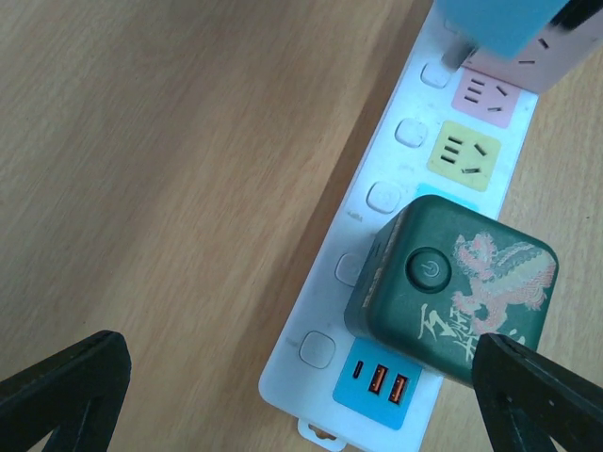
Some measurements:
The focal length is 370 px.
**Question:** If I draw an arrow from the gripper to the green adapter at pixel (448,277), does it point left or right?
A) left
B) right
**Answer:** B) right

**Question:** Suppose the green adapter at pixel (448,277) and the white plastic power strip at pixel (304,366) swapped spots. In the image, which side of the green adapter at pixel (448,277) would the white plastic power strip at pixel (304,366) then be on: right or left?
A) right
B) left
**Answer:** A) right

